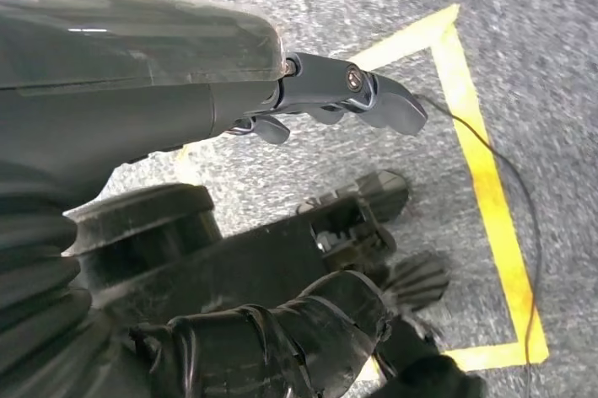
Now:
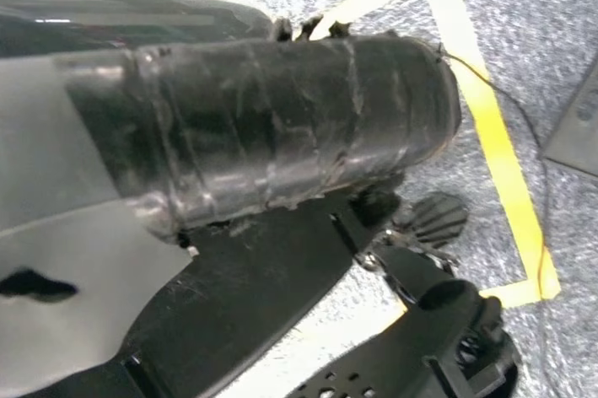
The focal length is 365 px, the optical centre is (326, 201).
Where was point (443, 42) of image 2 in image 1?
[447, 104]
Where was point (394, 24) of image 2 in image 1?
[402, 80]
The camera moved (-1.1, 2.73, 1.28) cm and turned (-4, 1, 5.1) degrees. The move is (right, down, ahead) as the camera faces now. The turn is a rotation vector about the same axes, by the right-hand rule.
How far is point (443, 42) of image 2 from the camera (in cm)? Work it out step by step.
Match in image 1: (447, 104)
Lens distortion: small
Without the rotation = (447, 104) rotated by (4, -1, -5.1) degrees = (432, 66)
Disparity in y = 66 - 42 = 24 px
Pixels from centre = 66 - 201 = -135 px
Depth = (focal length × move down - pixels from centre × move ahead) / disparity = (365 × 2.73 - (-135) × 1.28) / 24 = (996.45 - (-172.8)) / 24 = 1169.25 / 24 = 48.7 cm
